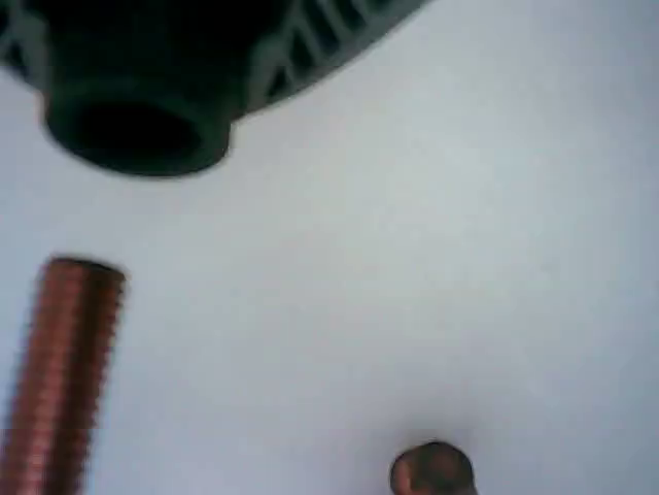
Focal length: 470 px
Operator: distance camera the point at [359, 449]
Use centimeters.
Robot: 19.1 cm
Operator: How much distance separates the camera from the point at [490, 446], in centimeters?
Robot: 19.4 cm
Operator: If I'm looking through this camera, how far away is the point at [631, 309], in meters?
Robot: 0.207 m
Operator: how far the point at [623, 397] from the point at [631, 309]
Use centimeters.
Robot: 3.9 cm
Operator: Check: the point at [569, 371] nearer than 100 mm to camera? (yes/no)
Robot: no
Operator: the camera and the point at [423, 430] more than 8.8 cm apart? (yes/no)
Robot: yes
